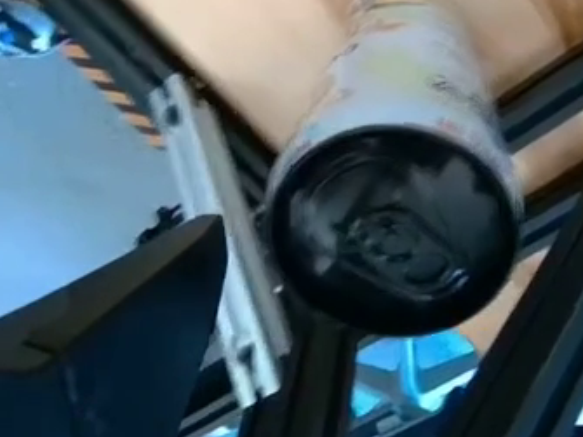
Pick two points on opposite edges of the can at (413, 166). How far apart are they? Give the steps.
Actual span ≈ 5.0 cm
Opposite edges: (308, 115), (519, 217)
Span in pixels = √((519 - 308)² + (217 - 115)²) = 234 px
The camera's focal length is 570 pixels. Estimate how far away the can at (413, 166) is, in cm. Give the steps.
Distance from the camera = focal length × actual span / span in pixels = 570 × 5.0 / 234 = 12.2 cm
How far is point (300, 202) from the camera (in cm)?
12.0
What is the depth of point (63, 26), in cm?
27.5
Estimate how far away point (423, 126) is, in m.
0.114
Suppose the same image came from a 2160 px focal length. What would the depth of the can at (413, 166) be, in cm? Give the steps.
Distance from the camera = focal length × actual span / span in pixels = 2160 × 5.0 / 234 = 46.2 cm
